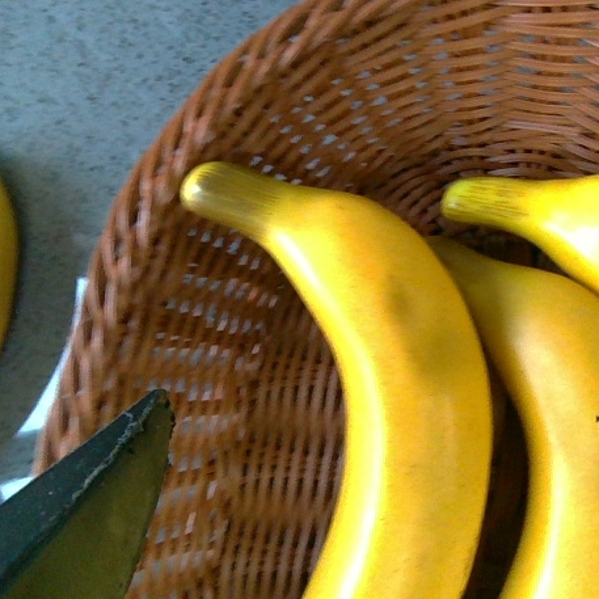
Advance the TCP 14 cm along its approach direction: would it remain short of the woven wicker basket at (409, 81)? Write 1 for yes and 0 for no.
0
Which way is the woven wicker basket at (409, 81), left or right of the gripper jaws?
right
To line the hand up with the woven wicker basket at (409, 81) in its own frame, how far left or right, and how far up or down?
1.2 cm right, 4.5 cm up
